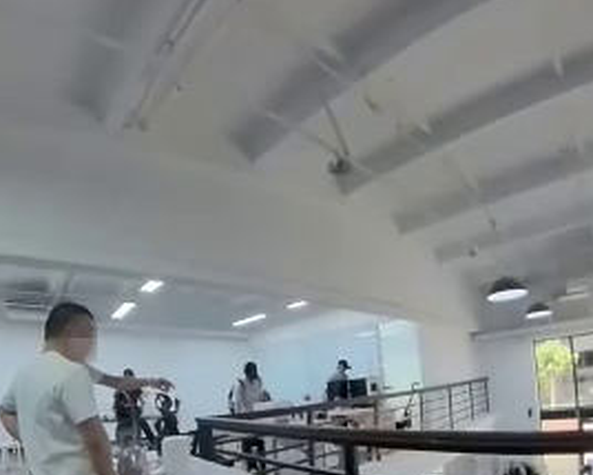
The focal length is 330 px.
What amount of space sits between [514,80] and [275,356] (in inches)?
223.32

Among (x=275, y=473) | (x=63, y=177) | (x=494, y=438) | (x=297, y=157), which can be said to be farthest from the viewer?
(x=297, y=157)

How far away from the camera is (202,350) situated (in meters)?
5.861

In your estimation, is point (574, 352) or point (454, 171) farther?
point (574, 352)

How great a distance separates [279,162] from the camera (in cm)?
371.4

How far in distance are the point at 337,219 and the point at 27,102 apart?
11.416 feet

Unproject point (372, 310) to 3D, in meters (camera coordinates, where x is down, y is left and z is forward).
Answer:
(0.993, -1.079, 4.516)

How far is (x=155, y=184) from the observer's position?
9.053 feet

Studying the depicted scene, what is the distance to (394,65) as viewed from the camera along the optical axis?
8.720ft

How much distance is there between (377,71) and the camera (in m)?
2.757

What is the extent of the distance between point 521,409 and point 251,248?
6402mm

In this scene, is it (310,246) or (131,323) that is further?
(131,323)

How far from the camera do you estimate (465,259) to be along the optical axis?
6.183 metres

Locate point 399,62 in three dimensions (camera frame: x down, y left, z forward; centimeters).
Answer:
(-140.5, -79.5, 257.9)

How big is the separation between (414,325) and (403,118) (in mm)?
3438

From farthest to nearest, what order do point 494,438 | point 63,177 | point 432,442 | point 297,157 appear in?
1. point 297,157
2. point 63,177
3. point 432,442
4. point 494,438

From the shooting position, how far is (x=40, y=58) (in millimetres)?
1977

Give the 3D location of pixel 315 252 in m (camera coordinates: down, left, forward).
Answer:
(0.173, -0.217, 3.863)

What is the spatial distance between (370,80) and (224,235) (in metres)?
1.917

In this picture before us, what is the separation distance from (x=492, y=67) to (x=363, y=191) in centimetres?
218.7

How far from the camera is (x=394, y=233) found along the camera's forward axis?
5.363m

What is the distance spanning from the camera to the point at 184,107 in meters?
2.853

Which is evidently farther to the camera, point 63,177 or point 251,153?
point 251,153
